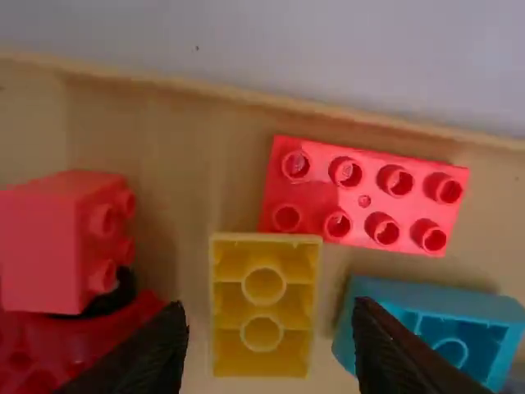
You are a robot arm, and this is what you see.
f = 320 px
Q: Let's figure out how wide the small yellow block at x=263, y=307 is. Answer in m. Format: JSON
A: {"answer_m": 0.031}
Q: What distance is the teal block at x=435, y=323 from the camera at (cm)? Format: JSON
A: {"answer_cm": 10.3}
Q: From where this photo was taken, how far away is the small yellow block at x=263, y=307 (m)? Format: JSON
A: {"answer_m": 0.098}
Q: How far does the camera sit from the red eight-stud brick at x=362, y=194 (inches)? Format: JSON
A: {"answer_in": 4.0}
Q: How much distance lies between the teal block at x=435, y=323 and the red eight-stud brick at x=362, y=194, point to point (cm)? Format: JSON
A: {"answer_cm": 4.8}
